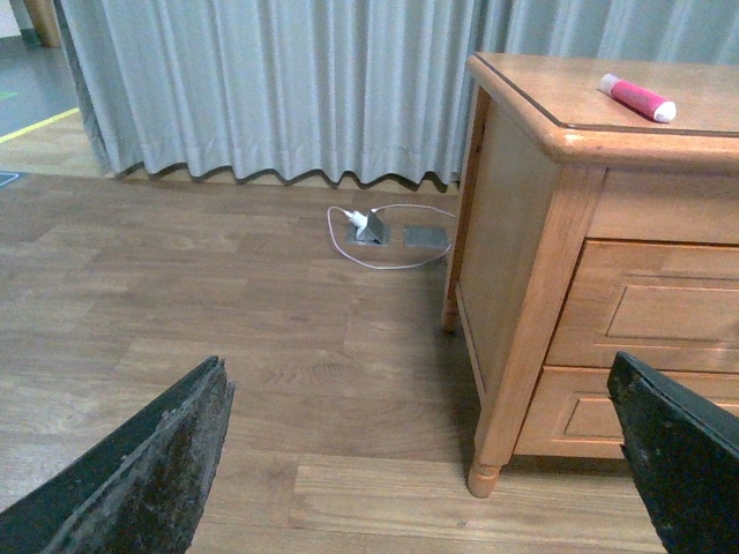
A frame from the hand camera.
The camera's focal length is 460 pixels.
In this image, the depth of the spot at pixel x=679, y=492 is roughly 8.0 cm.
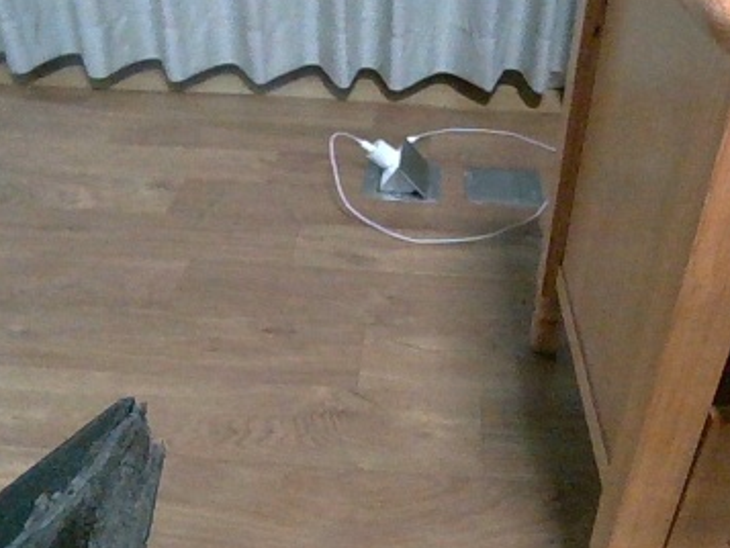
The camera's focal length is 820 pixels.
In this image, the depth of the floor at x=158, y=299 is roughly 106.9 cm.
